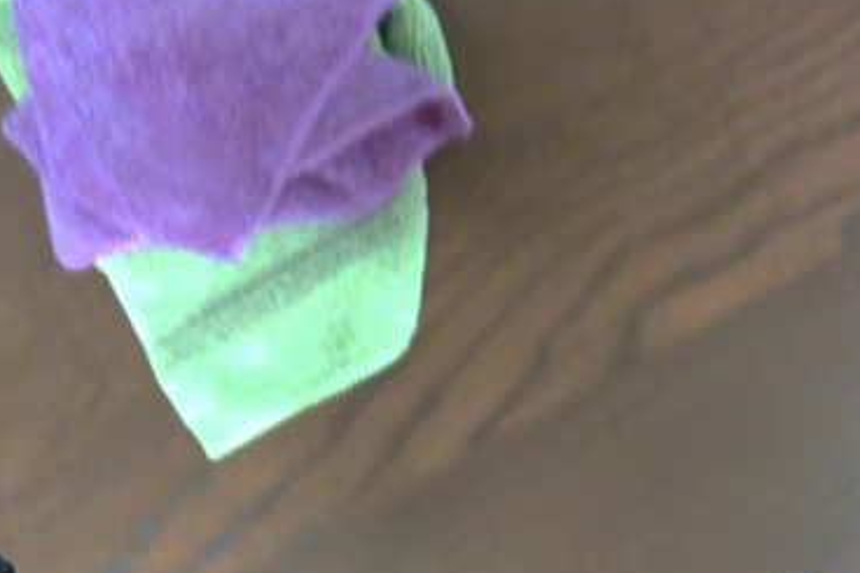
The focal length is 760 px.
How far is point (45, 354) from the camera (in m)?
0.311
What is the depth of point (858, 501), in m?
0.298
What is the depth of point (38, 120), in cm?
27.6
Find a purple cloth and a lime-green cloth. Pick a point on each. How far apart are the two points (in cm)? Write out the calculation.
Purple cloth: pixel (218, 122), depth ≈ 27.8 cm
Lime-green cloth: pixel (269, 328), depth ≈ 30.0 cm
Gap in the image plane ≈ 7.6 cm
Depth gap = 30.0 - 27.8 = 2.2 cm
Distance = √(gap in the image plane² + depth gap²) = √(7.6² + 2.2²) = 7.9 cm
